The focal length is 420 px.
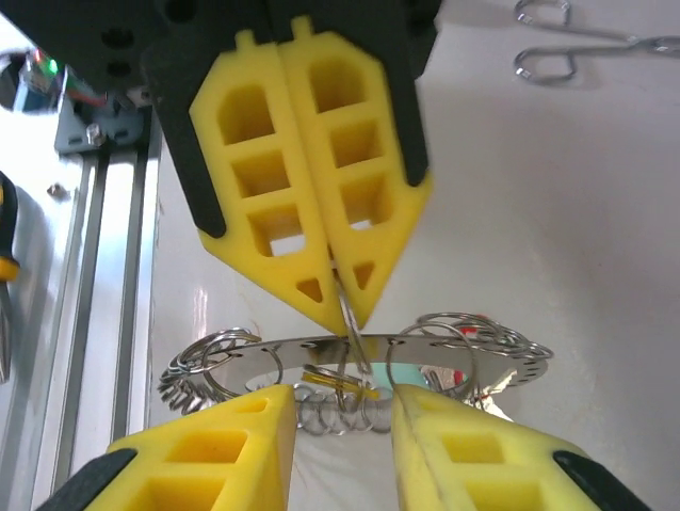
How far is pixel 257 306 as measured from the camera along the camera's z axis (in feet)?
0.845

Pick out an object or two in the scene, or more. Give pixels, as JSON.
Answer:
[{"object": "keyring", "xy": [447, 344]}]

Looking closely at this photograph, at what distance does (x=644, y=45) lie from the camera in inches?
13.27

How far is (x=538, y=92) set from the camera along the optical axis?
1.061ft

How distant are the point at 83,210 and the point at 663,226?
39.2 centimetres

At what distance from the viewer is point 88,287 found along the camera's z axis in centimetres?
26.9

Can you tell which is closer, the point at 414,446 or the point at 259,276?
the point at 414,446

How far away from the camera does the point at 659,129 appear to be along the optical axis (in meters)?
0.303

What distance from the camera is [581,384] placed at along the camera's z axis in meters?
0.229

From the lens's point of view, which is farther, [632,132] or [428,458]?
[632,132]

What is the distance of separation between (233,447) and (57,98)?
387mm

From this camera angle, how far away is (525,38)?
0.350 metres

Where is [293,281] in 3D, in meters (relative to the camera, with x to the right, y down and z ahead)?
(-0.010, 0.006, 0.091)

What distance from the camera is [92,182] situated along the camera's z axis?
30.6cm

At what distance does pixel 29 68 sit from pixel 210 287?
0.236 m

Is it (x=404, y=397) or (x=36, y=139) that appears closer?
(x=404, y=397)

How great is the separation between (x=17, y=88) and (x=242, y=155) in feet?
1.291

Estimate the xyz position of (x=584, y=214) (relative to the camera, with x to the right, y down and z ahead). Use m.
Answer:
(0.161, -0.027, 0.275)
